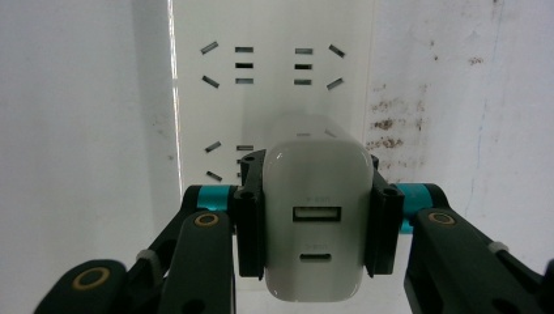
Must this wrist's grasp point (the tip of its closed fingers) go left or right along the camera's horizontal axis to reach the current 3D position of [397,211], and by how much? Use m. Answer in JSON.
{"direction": "right", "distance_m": 0.024}

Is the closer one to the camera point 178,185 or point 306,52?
point 306,52

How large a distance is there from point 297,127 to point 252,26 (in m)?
0.055

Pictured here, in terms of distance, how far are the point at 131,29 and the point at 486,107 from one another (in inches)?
7.77

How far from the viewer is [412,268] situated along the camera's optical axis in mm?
72

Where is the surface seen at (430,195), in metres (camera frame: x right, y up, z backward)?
(0.046, -0.012, -0.084)

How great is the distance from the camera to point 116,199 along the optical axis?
160 mm

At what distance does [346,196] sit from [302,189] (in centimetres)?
1.3

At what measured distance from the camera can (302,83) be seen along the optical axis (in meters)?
0.124

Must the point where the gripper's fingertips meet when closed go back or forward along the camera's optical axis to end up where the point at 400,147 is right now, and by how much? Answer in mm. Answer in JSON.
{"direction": "forward", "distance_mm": 52}

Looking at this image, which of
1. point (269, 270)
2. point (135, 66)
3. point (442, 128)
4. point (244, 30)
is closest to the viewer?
point (269, 270)

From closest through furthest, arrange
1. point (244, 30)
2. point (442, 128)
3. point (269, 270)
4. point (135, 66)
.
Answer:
1. point (269, 270)
2. point (244, 30)
3. point (135, 66)
4. point (442, 128)

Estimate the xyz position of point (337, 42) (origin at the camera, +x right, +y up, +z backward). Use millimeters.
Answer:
(26, 49, -121)

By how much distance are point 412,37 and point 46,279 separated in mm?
251

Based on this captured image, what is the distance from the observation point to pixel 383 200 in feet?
0.251

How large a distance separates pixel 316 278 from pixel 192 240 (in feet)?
0.139

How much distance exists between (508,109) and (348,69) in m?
0.112

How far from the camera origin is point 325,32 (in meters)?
0.119

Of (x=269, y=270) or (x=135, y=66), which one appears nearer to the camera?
(x=269, y=270)

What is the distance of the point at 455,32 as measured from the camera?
15.1 cm

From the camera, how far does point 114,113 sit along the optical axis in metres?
0.148

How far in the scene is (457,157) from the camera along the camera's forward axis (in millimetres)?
169

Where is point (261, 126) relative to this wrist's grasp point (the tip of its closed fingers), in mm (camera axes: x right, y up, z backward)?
(-15, 20, -15)

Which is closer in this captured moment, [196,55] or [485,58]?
[196,55]

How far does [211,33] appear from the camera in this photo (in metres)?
0.116

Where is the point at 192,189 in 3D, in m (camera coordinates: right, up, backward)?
(-0.026, -0.010, -0.088)

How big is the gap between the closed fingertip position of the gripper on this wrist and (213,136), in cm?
4.2
